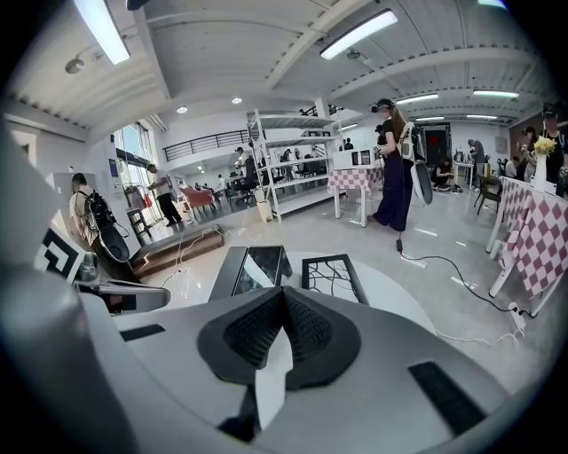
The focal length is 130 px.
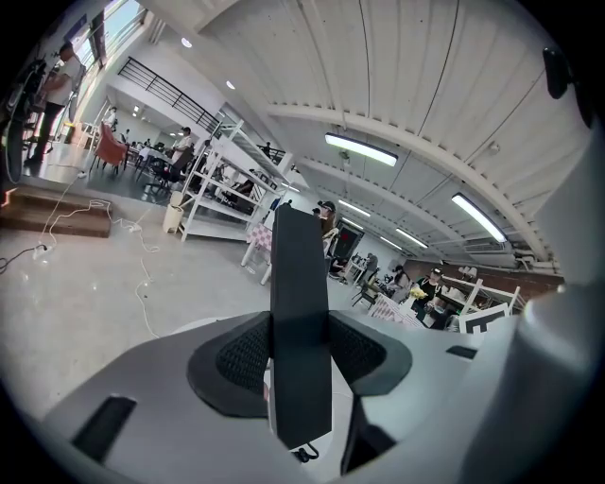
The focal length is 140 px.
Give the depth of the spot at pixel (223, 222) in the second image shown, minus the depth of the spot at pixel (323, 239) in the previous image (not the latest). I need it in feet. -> 4.8 ft
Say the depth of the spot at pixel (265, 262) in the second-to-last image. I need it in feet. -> 0.7 ft
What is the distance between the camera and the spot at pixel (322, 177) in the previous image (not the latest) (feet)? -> 8.9 ft
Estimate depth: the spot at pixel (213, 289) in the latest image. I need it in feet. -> 4.6 ft
